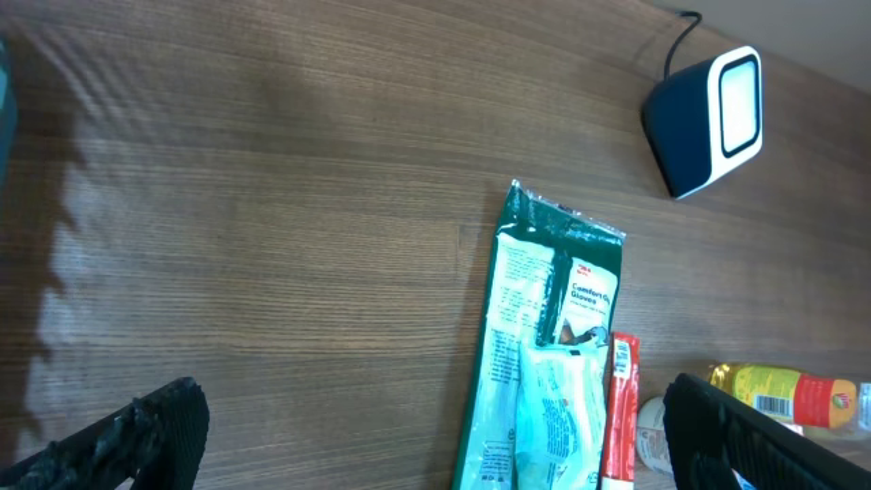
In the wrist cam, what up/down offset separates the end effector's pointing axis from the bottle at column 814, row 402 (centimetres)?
The tool-frame vertical offset from the gripper line to the bottle at column 814, row 402 comes out to 20.5 cm down.

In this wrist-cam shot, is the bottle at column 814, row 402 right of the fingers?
Yes.

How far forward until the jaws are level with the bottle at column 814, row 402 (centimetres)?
Along where the gripper points, the separation between its tips and the bottle at column 814, row 402 is 20.0 cm.

